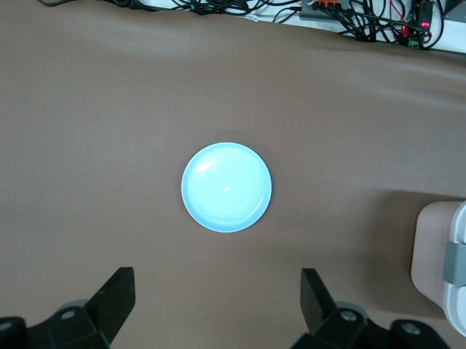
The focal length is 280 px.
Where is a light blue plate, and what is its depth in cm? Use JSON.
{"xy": [226, 186], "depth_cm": 59.6}
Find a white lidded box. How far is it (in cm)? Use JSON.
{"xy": [449, 270], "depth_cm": 44.6}
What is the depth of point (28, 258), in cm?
60.3
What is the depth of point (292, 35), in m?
0.606
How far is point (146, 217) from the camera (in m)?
0.602
